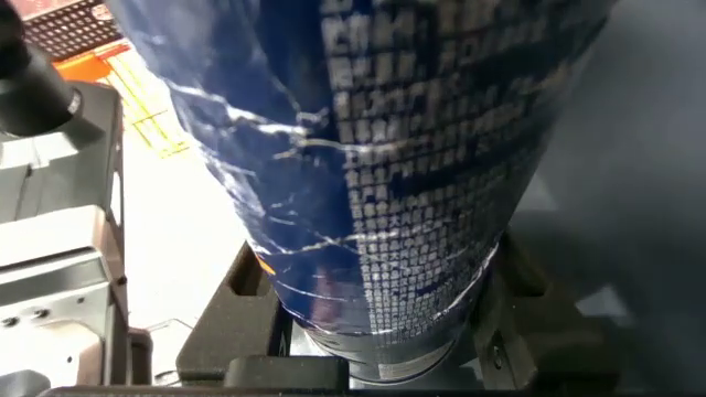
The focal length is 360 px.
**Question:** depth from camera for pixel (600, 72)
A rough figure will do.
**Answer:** 23 cm

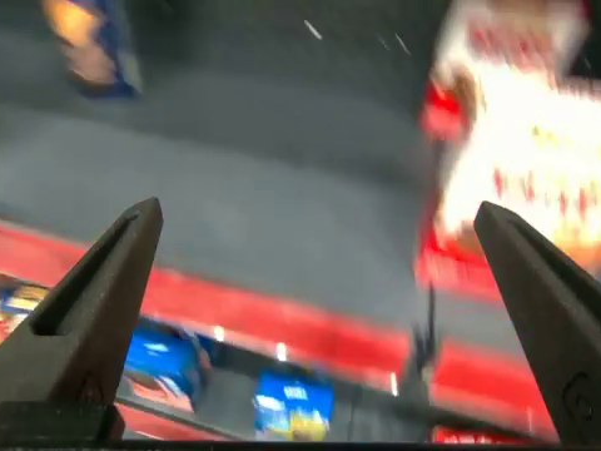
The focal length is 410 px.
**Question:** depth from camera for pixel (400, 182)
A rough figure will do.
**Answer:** 37 cm

